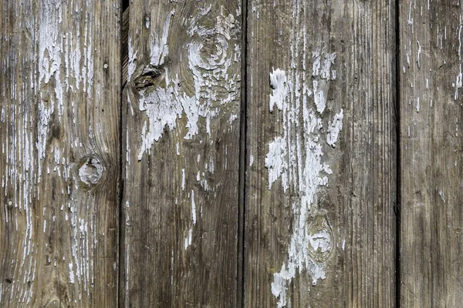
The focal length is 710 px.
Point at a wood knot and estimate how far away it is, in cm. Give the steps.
Location: (320, 239)
Endpoints: (319, 214), (320, 261)
Size in pixels = sqrt((320 - 319)^2 + (261 - 214)^2) = 47 px
True size: about 4.4 cm
Depth = focal length * true size / size in pixels = 710 * 4.4 / 47 = 66.5 cm
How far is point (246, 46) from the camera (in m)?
0.672
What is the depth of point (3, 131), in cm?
66.9
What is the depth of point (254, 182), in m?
0.669
